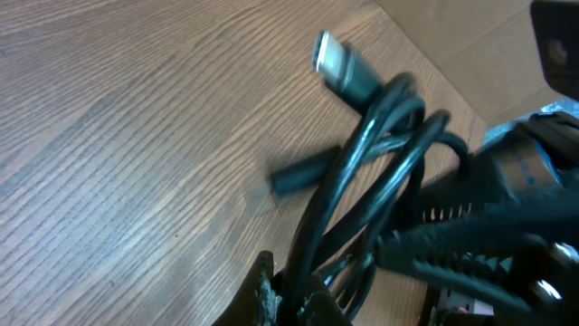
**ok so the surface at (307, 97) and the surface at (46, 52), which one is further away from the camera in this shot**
It's the surface at (307, 97).

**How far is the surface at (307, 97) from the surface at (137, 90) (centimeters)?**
It's about 23.6 centimeters.

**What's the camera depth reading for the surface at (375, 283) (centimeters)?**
Around 39.4 centimeters.

